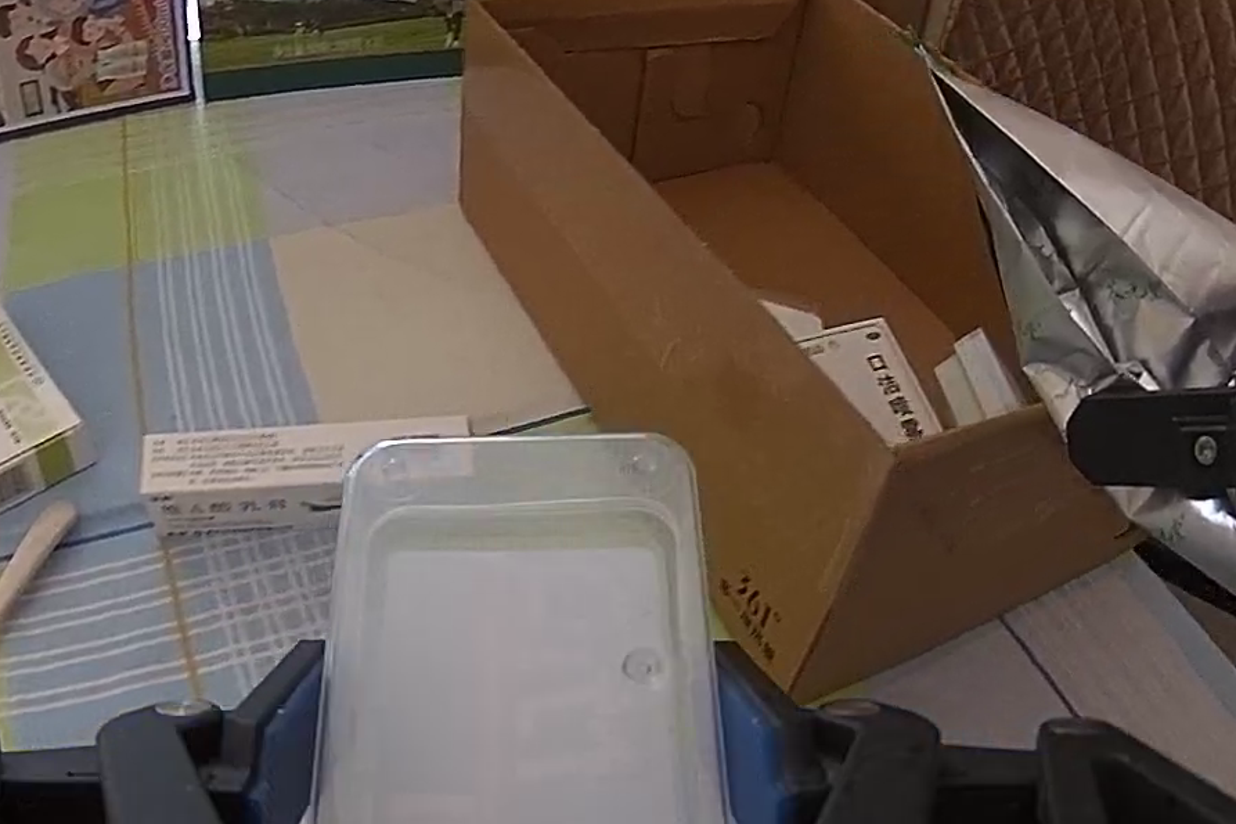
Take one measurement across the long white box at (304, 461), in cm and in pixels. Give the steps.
Real size ≈ 3.9 cm
Endpoints: (302, 425), (308, 525)
Size in pixels = sqrt((308 - 302)^2 + (525 - 425)^2) = 100 px
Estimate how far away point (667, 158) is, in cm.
58.2
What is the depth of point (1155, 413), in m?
0.161
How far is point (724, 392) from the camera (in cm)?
33.1
